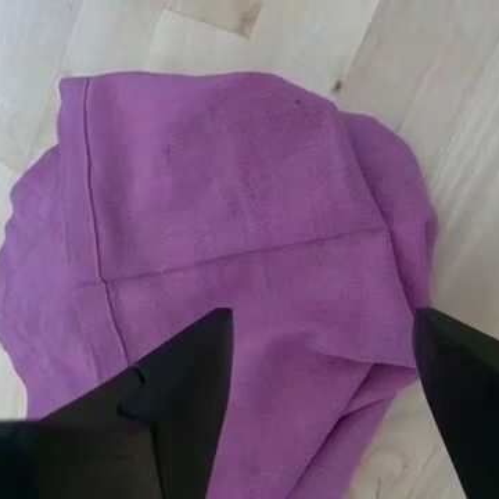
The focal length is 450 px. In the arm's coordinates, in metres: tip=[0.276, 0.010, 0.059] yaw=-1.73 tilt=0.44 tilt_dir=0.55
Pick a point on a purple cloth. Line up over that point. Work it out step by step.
Purple cloth: at (214, 208)
Spot straight below the gripper: (357, 306)
Offset right in the image ≈ -0.051 m
Offset up in the image ≈ 0.034 m
Image right, in the arm's axes = (cos(yaw), sin(yaw)) = (cos(-1.73), sin(-1.73)) = (-0.159, -0.987)
Image up, in the arm's axes = (-sin(yaw), cos(yaw)) = (0.987, -0.159)
Move = offset right · image right + offset up · image up = -0.051 · (-0.159, -0.987) + 0.034 · (0.987, -0.159) = (0.042, 0.045) m
Target = tip + move = (0.276, 0.010) + (0.042, 0.045) = (0.318, 0.055) m
Length of the move = √(0.042² + 0.045²) = 0.062 m
Already lined up (within 0.02 m)? 0.062 ≥ 0.02, so no
